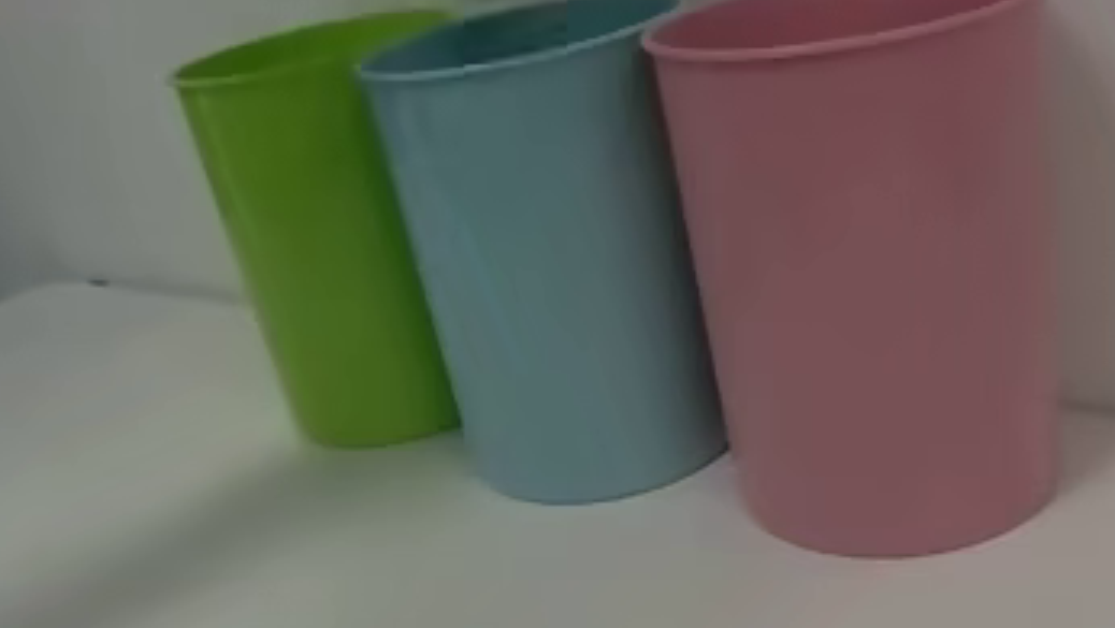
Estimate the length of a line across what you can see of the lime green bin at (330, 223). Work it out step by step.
True size ≈ 23.5 cm
Edge pixels: (308, 26), (318, 441)
Size in the image = √((318 - 308)² + (441 - 26)²) = 415 px
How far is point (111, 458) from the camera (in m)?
0.745
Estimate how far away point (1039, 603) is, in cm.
46.6
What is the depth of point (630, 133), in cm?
51.1
